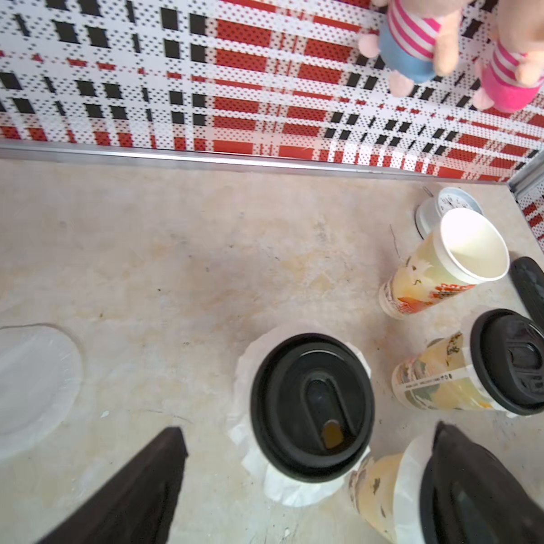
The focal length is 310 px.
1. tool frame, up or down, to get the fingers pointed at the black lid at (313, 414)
Down
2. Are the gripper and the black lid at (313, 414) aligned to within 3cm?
No
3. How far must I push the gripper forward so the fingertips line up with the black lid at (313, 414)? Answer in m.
0.075m
